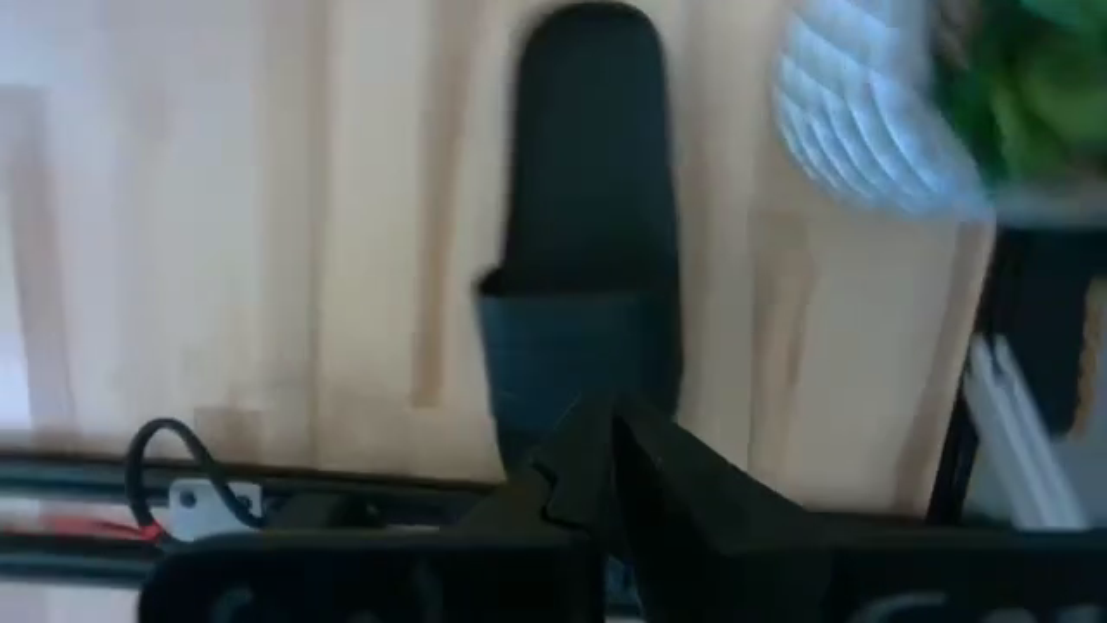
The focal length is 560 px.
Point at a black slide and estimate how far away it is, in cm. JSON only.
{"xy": [578, 295], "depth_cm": 25.7}
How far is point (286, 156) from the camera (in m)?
0.295
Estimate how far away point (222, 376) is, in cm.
32.1
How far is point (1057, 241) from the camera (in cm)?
31.0
